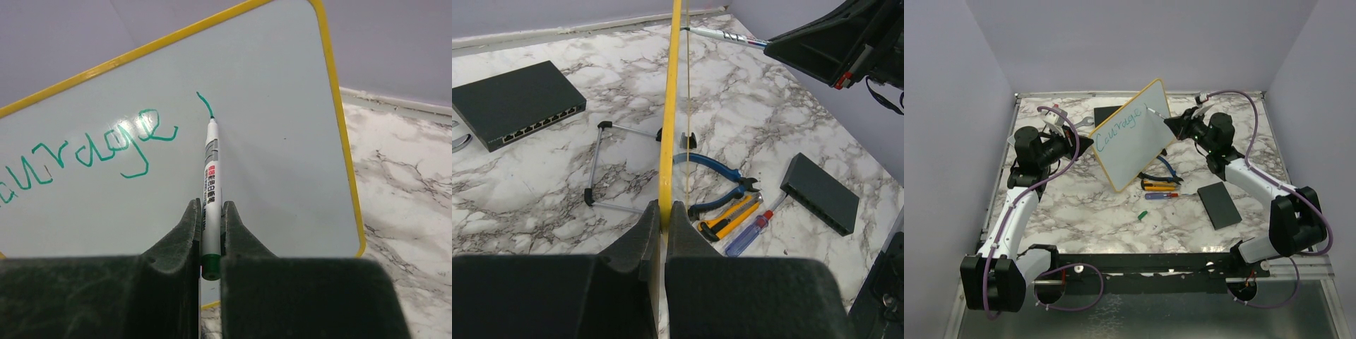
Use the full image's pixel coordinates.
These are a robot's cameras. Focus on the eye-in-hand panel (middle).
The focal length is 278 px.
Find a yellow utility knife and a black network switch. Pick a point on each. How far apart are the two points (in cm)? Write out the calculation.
Yellow utility knife: at (731, 217), depth ≈ 44.6 cm
Black network switch: at (515, 103), depth ≈ 40.5 cm
Gap across the image ≈ 37.0 cm
Depth gap = 44.6 − 40.5 = 4.1 cm
Total distance = √(gap across the image² + depth gap²) = √(37.0² + 4.1²) = 37.2 cm
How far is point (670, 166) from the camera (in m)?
0.136
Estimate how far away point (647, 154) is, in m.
0.468
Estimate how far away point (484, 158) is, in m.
0.370
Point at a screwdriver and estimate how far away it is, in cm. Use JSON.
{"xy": [752, 233], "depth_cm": 45.0}
